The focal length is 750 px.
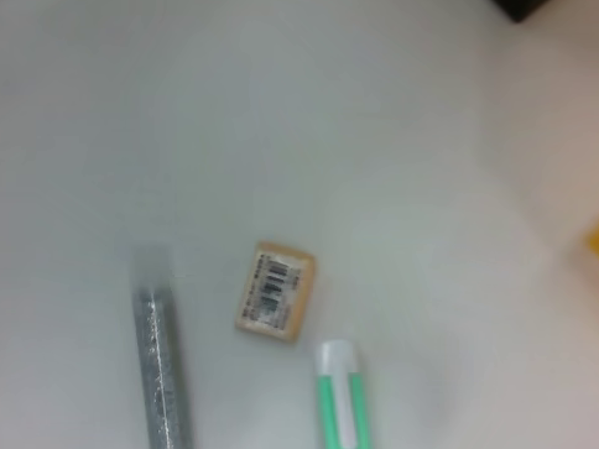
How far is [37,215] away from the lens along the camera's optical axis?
11.01 inches

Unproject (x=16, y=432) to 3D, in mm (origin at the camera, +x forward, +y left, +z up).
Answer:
(258, 98, -72)

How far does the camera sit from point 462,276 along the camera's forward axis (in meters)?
0.272

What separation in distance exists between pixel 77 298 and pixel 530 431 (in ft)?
0.543

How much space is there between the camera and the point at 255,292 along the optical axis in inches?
10.22

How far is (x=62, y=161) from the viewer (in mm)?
285

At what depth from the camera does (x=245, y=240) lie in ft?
0.907

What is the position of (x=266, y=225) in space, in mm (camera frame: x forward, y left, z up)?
(278, 12, 0)

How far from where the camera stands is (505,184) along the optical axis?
0.281m

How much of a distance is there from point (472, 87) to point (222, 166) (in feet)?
0.331

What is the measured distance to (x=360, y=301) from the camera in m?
0.270

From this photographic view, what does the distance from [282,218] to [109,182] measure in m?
0.067

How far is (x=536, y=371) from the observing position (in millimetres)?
264

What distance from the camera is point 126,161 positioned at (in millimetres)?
285

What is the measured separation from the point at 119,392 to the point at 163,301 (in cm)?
3.5

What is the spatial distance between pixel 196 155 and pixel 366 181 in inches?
2.59

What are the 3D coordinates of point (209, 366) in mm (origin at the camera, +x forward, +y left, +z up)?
(264, 32, -50)
